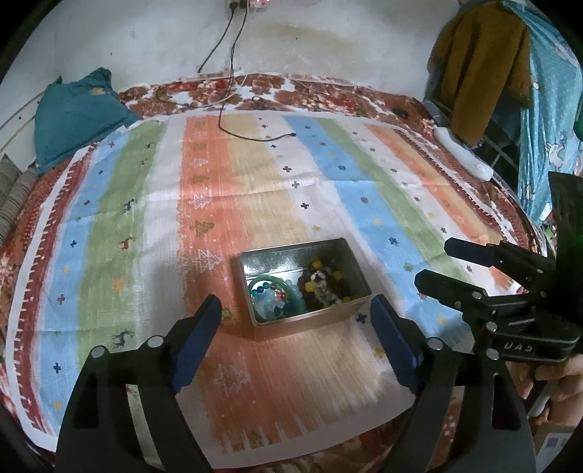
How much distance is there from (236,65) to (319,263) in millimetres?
981

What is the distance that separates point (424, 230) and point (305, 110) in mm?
613

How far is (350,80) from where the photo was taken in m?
0.947

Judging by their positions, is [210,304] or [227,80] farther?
[227,80]

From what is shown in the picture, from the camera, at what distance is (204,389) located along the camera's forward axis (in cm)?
19.1

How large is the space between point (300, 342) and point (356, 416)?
11.9 cm

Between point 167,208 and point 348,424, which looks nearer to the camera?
point 348,424

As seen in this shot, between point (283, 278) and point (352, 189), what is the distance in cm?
27.3

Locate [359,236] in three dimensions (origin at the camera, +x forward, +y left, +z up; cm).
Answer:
(39.2, -11.6, 0.7)

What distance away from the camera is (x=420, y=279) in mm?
135

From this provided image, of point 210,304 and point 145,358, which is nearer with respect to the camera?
point 145,358

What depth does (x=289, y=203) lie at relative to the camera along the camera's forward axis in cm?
41.3

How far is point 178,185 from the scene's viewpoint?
38.5 centimetres

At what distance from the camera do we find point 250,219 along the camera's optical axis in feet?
1.223

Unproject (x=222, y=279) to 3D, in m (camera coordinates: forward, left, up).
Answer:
(0.287, 0.098, -0.054)

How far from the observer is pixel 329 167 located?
516 mm

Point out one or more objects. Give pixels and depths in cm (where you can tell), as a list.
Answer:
- metal tin (330, 251): 31.1 cm
- striped cloth (255, 175): 44.6 cm
- green bangle (272, 282)

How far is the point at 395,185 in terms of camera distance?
535 millimetres
